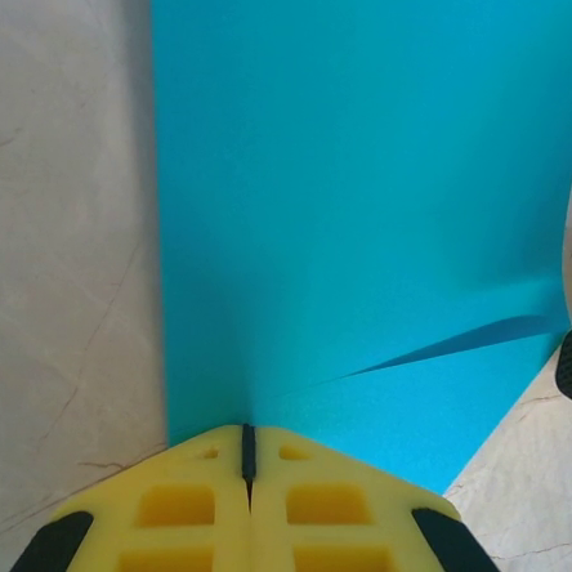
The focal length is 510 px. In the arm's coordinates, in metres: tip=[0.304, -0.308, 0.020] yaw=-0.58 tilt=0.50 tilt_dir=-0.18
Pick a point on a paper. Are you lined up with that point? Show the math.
Paper: pixel (381, 187)
Going straight down, the gripper lands at: (244, 449)
Gap right in the image ≈ 0.027 m
Gap up in the image ≈ 0.048 m
Image right, in the arm's axes = (cos(yaw), sin(yaw)) = (cos(-0.58), sin(-0.58)) = (0.836, -0.548)
Image up, in the arm's axes = (-sin(yaw), cos(yaw)) = (0.548, 0.836)
Move = gap right * image right + gap up * image up = 0.027 * (0.836, -0.548) + 0.048 * (0.548, 0.836) = (0.049, 0.025) m
Target = tip + move = (0.304, -0.308) + (0.049, 0.025) = (0.353, -0.283) m
Length of the move = sqrt(0.049^2 + 0.025^2) = 0.055 m
Lined up (within 0.02 m)? 0.055 >= 0.02, so no
